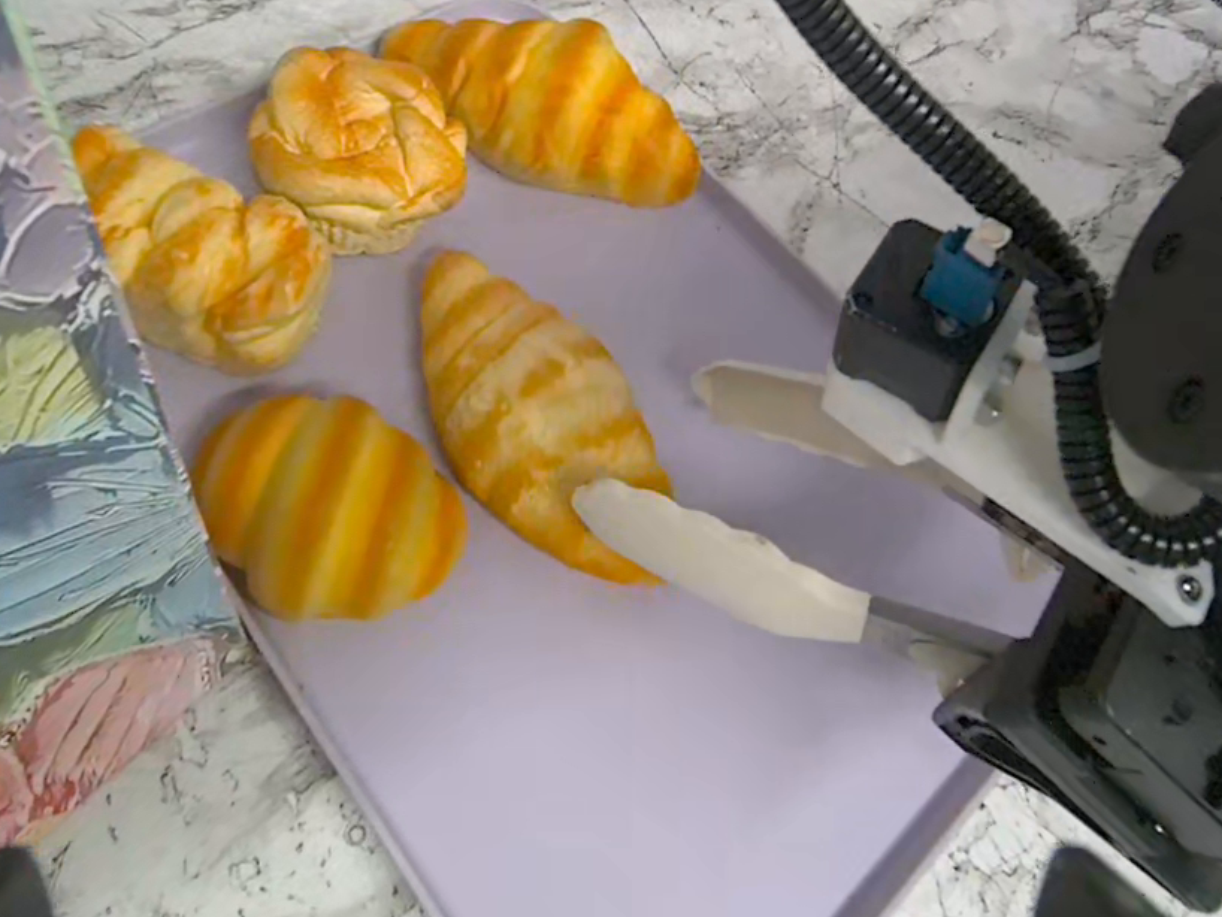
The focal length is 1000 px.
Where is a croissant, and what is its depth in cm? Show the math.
Pixel: (534, 406)
Edge pixels: (480, 498), (604, 348)
Apparent span = √((604 − 480)² + (498 − 348)²) = 195 px
Actual span ≈ 6.5 cm
Distance from the camera = focal length × actual span / apparent span = 1000 × 6.5 / 195 = 33.3 cm
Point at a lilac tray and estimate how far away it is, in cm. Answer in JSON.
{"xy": [662, 799], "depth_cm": 31.9}
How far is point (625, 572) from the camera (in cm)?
34.4
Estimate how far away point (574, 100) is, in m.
0.425
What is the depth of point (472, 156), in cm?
45.3
